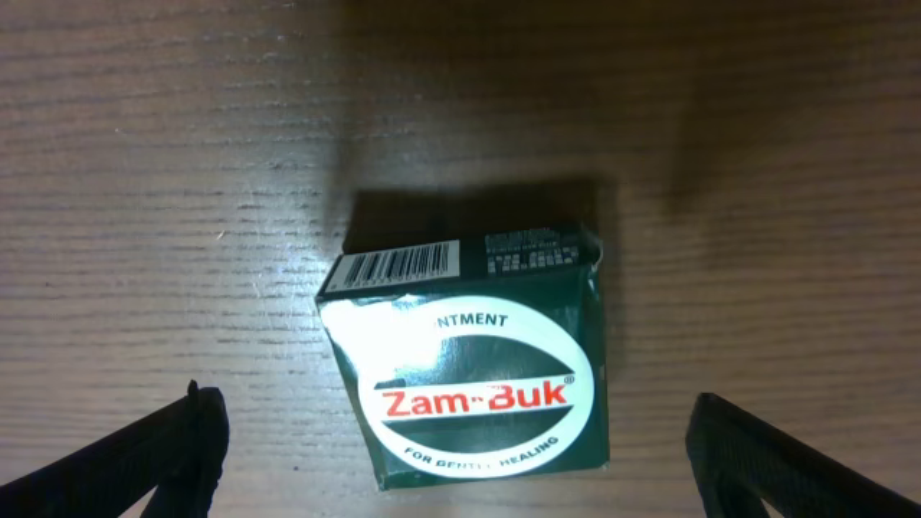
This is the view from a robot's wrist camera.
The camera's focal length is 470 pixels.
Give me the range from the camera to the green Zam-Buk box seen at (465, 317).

about 9.9 centimeters

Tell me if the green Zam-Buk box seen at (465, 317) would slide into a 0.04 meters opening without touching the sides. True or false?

false

